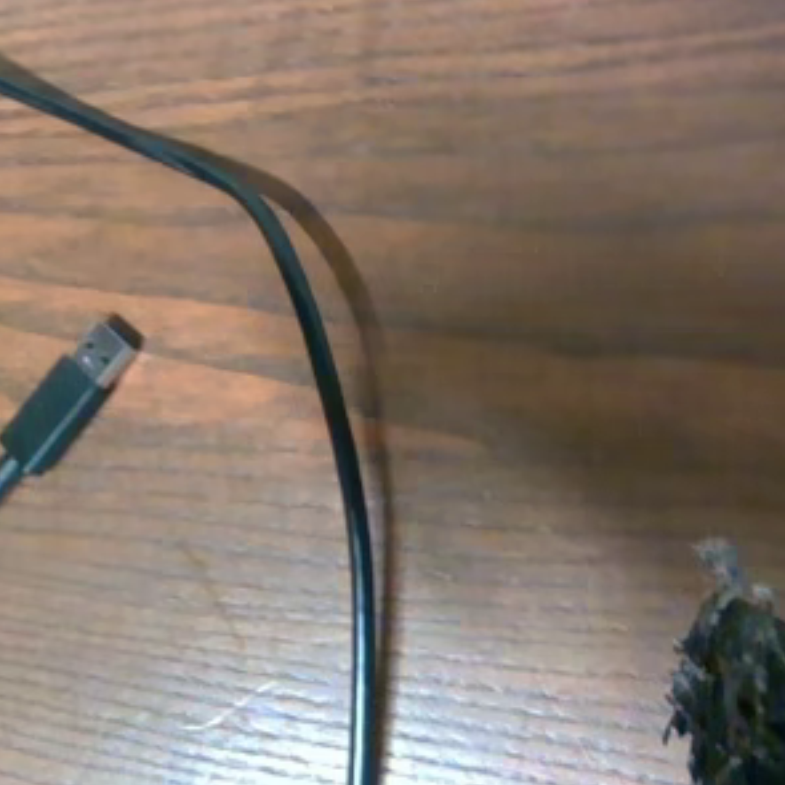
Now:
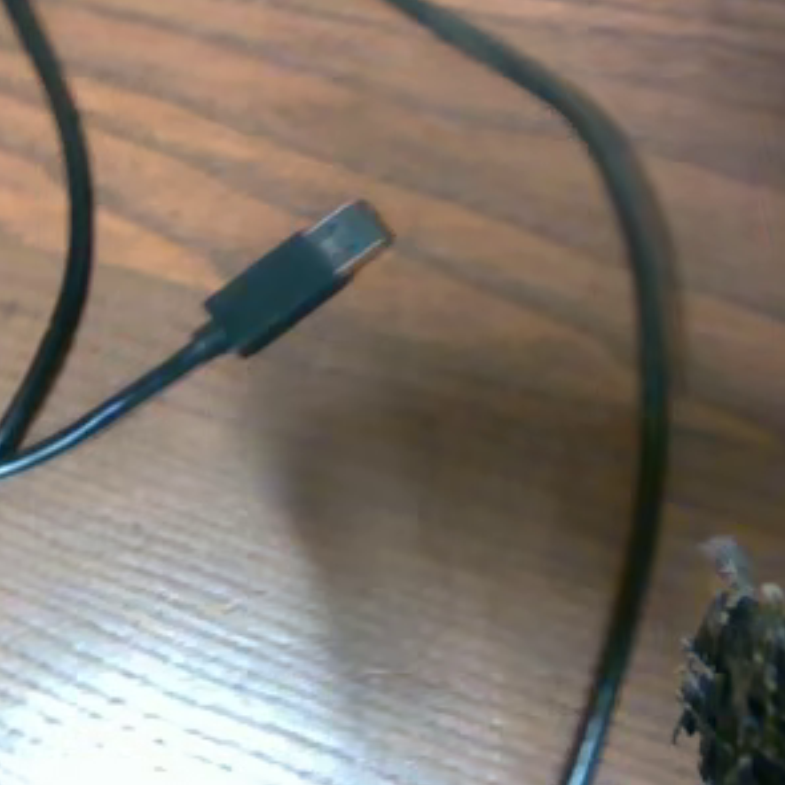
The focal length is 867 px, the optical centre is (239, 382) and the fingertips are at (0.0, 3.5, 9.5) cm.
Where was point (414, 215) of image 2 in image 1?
[157, 317]
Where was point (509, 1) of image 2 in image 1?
[202, 110]
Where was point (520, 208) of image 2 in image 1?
[237, 290]
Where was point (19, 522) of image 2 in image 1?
out of view
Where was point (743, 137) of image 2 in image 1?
[403, 180]
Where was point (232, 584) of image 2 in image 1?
[69, 673]
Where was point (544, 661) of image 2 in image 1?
[322, 689]
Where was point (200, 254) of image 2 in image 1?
[0, 392]
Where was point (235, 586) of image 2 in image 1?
[72, 675]
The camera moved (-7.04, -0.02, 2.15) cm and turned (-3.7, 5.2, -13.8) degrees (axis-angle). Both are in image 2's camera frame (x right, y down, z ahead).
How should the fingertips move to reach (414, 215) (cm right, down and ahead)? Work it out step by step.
Match in image 1: (157, 317)
Lens distortion: small
Corrected for the turn = (157, 317) rotated by (3.7, -5.2, 13.8) degrees = (102, 232)
Parallax in x = 102 - 414 = -312 px
Pixels from centre = 102 - 239 = -137 px
Depth = (focal length * move right - pixels from centre * move ahead) / parallax = (867 * (-7.04) - (-137) * 2.15) / (-312) = (-6103.68 - (-294.55)) / (-312) = -5809.13 / (-312) = 18.6 cm
Right of the camera = (x - centre x) * depth / focal length = (414 - 239) * 18.6 / 867 = 3.8 cm
Down from the camera = (y - centre y) * depth / focal length = (215 - 382) * 18.6 / 867 = -3.6 cm
Offset = (right, down, depth) - fingertips = (3.8, -3.6, 18.6) - (0.0, 3.5, 9.5) = (3.8, -7.1, 9.1) cm
Would closing now pinch that exact spot? no
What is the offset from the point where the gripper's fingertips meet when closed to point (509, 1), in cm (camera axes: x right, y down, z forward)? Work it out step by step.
Match in image 1: (202, 110)
Lens distortion: small
Corrected for the turn = (202, 110) rotated by (3.7, -5.2, 13.8) degrees = (197, 36)
Parallax in x = 197 - 509 = -312 px
Pixels from centre = 197 - 239 = -42 px
Depth = (focal length * move right - pixels from centre * move ahead) / parallax = (867 * (-7.04) - (-42) * 2.15) / (-312) = (-6103.68 - (-90.3)) / (-312) = -6013.38 / (-312) = 19.3 cm
Right of the camera = (x - centre x) * depth / focal length = (509 - 239) * 19.3 / 867 = 6.0 cm
Down from the camera = (y - centre y) * depth / focal length = (1 - 382) * 19.3 / 867 = -8.5 cm
Offset = (right, down, depth) - fingertips = (6.0, -8.5, 19.3) - (0.0, 3.5, 9.5) = (6.0, -12.0, 9.8) cm
Would closing now pinch that exact spot? no
